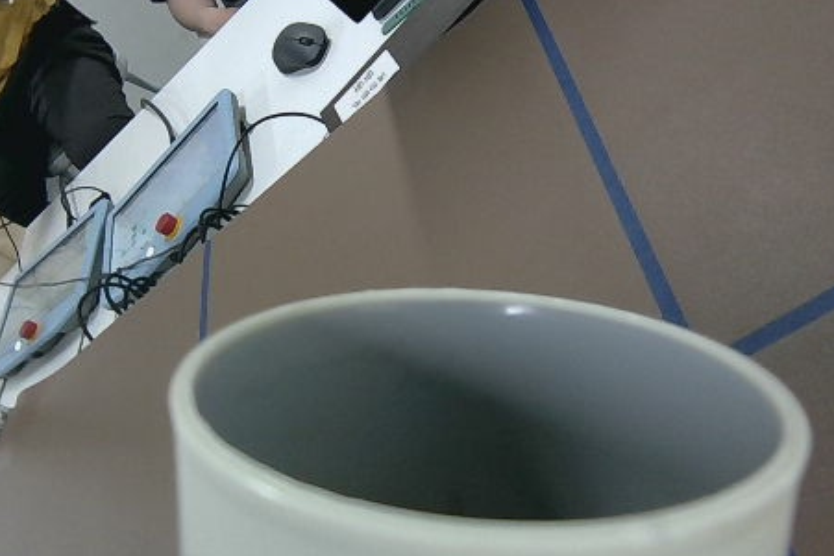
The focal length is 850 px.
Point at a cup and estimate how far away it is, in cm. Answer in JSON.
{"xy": [441, 483], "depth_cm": 15.9}
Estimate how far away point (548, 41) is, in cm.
61.7
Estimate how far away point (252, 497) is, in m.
0.093
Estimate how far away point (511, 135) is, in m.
0.599
